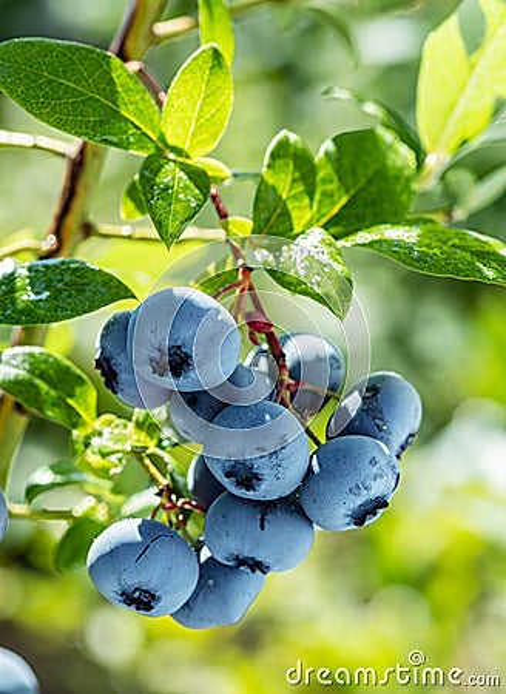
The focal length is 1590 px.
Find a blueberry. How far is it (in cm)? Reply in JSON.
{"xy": [144, 566], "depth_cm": 22.5}
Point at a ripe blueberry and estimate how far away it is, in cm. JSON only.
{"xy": [184, 340], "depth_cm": 21.3}
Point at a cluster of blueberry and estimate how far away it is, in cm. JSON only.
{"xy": [242, 457], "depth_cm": 21.6}
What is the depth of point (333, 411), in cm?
23.8
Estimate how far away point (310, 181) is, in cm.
24.9
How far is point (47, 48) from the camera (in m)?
0.229
